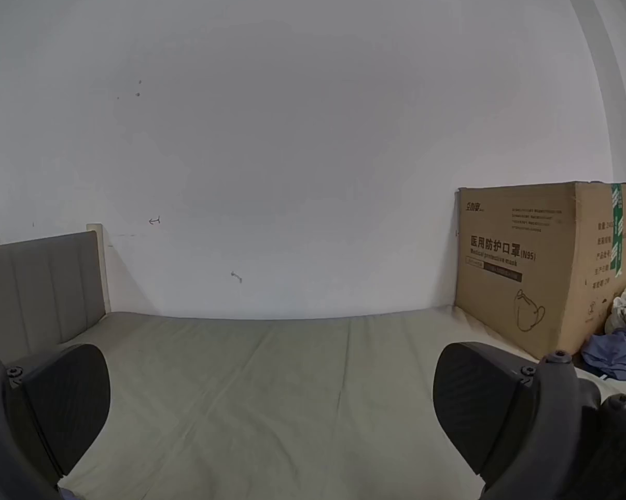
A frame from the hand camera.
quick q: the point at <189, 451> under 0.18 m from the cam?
No.
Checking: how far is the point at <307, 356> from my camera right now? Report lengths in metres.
0.851 m.
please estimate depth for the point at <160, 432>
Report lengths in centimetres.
47.6 cm.
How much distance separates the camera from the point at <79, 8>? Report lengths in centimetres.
81.6 cm.
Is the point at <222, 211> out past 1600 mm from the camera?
No.
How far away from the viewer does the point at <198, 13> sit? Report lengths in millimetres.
923 mm.
